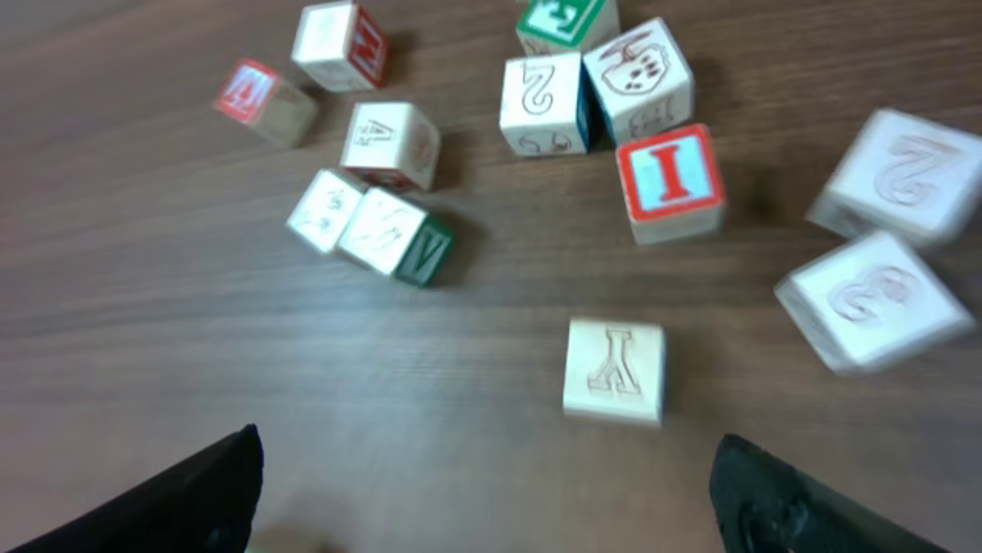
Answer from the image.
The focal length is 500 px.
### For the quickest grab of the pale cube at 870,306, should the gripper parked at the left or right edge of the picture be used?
right

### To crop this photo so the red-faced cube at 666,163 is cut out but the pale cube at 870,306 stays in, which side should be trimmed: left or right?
left

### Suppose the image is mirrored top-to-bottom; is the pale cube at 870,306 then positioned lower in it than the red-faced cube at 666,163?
no

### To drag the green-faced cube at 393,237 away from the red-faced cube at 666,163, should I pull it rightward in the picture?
no

